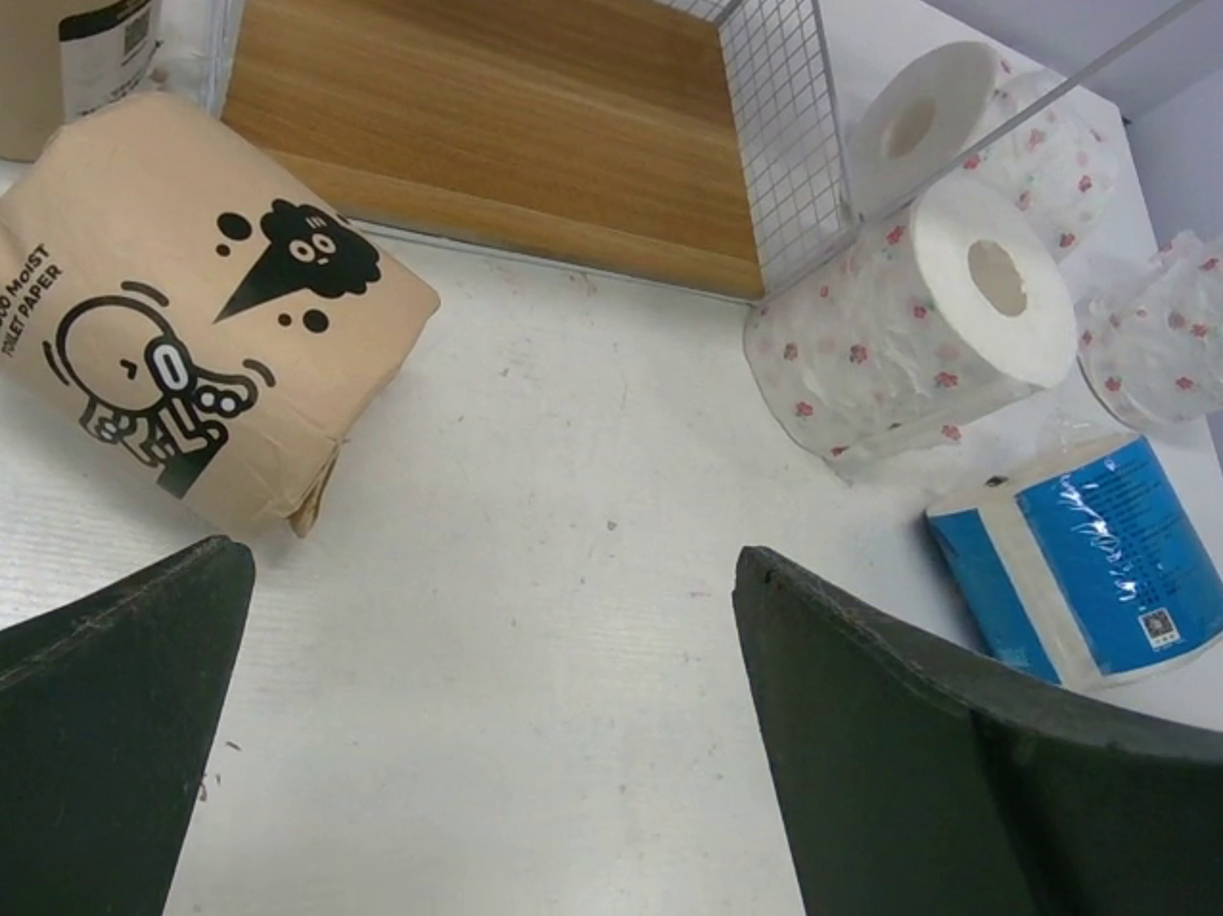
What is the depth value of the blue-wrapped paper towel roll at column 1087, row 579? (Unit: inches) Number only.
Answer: 15.5
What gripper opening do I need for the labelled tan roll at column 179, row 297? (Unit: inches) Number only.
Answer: 4.4
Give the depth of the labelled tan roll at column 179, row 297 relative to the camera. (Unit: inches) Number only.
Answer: 9.1
